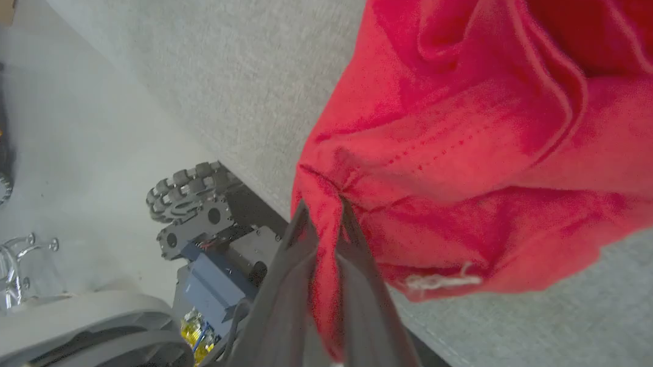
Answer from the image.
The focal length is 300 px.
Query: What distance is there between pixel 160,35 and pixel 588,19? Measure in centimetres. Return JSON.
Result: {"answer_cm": 22.2}
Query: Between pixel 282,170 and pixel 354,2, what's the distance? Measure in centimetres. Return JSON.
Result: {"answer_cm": 9.1}
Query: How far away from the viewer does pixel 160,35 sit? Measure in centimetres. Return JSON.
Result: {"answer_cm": 19.3}
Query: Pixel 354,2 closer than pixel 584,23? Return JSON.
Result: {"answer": false}
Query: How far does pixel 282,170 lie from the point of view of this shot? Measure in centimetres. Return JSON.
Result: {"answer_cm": 16.9}
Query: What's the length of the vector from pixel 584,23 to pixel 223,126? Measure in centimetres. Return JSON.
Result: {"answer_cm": 16.9}
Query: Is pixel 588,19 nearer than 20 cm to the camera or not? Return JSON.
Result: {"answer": true}
